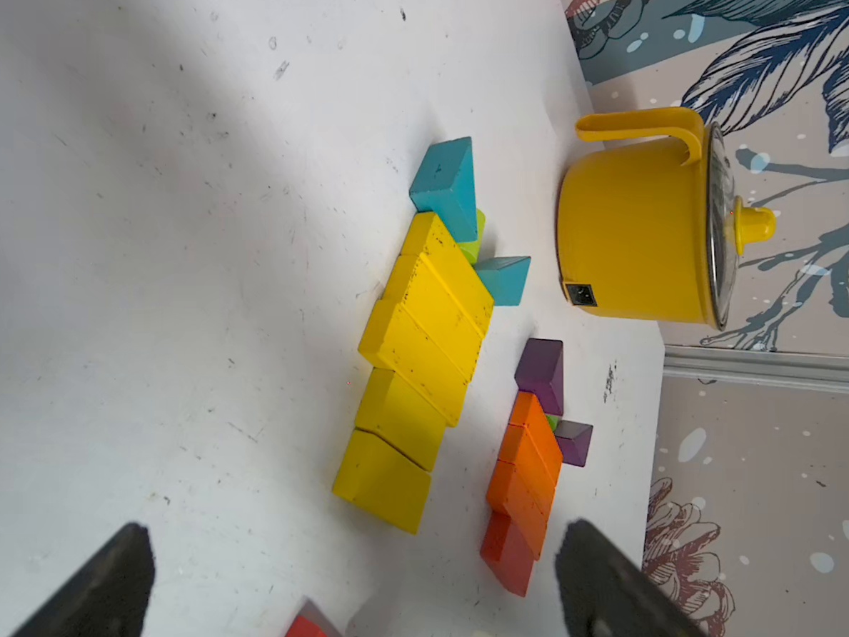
How far does the small green block at (468,246) sit from the gripper fingertips? No need to be exact. Say it as you would aloud. twenty-three centimetres
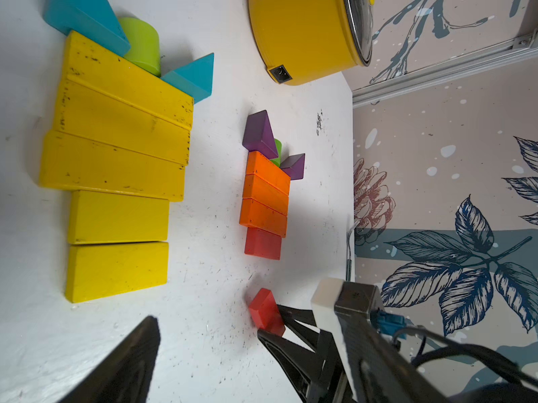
How far does the purple block at (258,140) sit from the gripper fingertips? No need to be exact. Say it as you would aloud. twenty-one centimetres
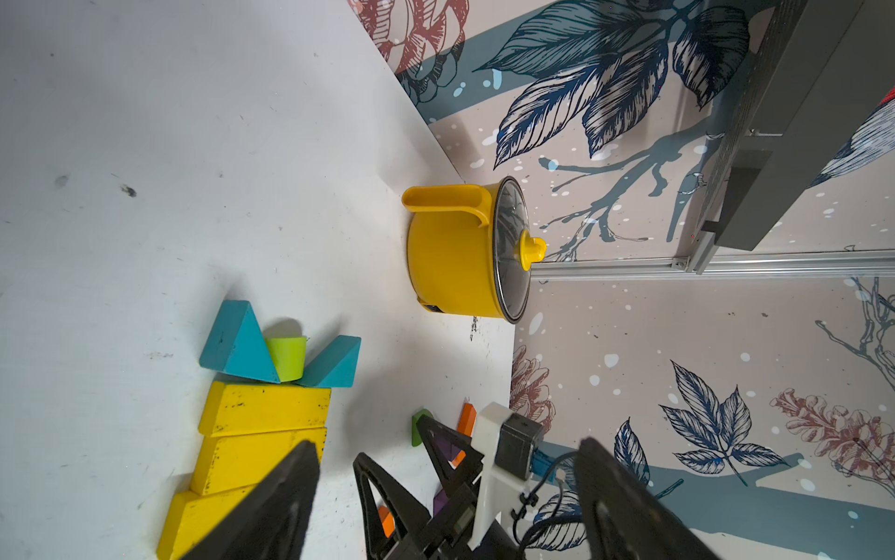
How far does the yellow pot at (473,251) sit from the gripper fingertips? No need to be exact. Say it as you would aloud. twenty-six centimetres
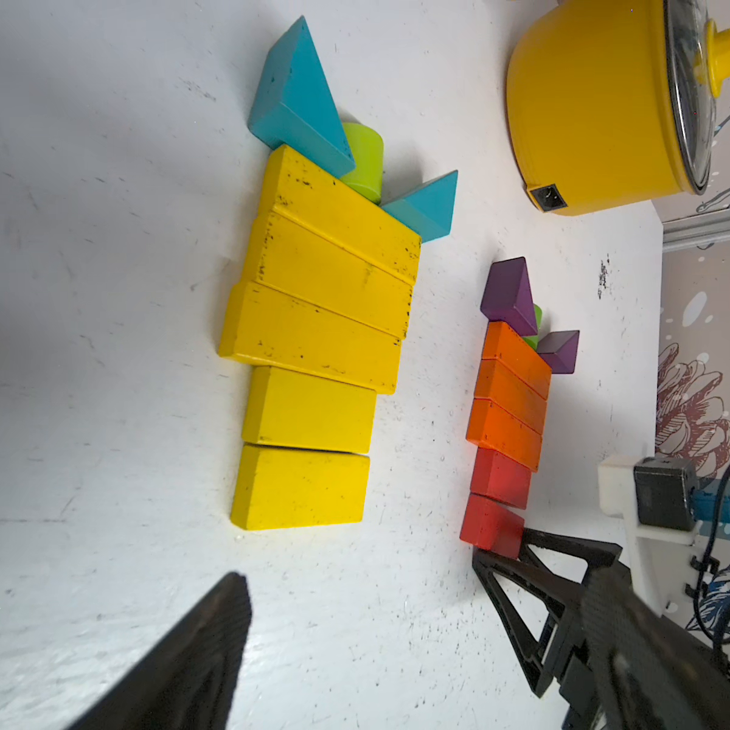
How far does the green cylinder at (367,145) sit from the gripper fingertips? No need to be exact. Say it as you would aloud. nineteen centimetres
